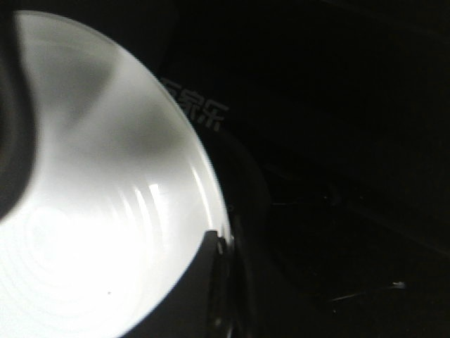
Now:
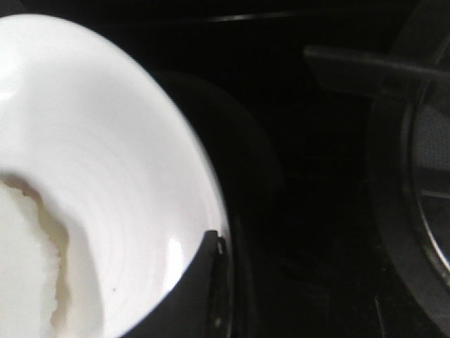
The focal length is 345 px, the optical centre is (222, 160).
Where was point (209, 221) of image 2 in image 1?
moved
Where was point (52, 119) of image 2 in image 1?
out of view
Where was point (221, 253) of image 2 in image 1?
on the gripper
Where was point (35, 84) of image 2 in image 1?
out of view
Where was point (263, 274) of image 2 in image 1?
on the gripper
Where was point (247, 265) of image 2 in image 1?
on the gripper
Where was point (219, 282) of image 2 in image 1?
on the gripper
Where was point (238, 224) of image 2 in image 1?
on the gripper
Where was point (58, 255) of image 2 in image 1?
out of view
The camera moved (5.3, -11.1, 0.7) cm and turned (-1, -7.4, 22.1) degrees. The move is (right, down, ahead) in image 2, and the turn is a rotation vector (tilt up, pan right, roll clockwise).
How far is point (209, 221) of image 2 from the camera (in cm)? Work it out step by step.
In image 1: it moved, so can't triangulate
Depth by eye ≈ 11.8 cm
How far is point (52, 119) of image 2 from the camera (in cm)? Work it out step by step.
In image 1: out of view, so can't triangulate
Depth by eye ≈ 14.7 cm
